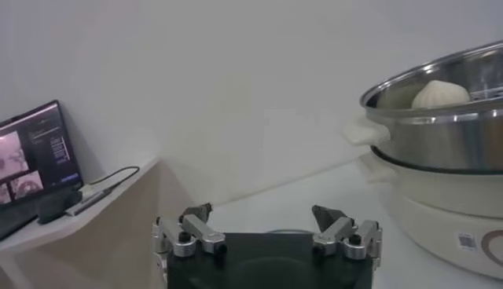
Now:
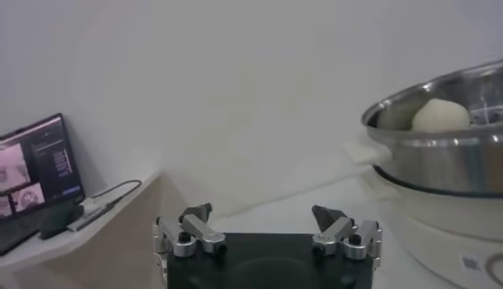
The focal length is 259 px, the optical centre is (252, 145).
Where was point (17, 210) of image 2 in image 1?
[16, 197]
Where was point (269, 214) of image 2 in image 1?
[267, 200]
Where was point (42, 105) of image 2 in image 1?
[37, 92]
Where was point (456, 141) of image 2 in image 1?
[455, 117]
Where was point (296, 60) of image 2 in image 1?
[295, 44]
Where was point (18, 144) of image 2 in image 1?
[15, 132]
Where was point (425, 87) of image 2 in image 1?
[425, 69]
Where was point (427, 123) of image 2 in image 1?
[427, 103]
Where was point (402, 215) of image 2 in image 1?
[400, 196]
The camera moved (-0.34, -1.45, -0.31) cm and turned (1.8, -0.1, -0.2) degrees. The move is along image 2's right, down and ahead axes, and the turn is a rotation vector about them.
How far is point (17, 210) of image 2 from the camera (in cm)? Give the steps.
In image 1: (16, 197)
Lens distortion: small
With the camera's turn undone = (16, 197) rotated by (-1.8, 0.1, 0.2) degrees = (15, 205)
Parallax in y = 205 - 210 = -5 px, too small to triangulate
Depth by eye ≈ 71.7 cm
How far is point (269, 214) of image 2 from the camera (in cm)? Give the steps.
In image 1: (267, 200)
Lens distortion: small
With the camera's turn undone = (267, 200) rotated by (-1.8, 0.1, 0.2) degrees = (267, 209)
Parallax in y = 209 - 214 = -5 px, too small to triangulate
Depth by eye ≈ 67.4 cm
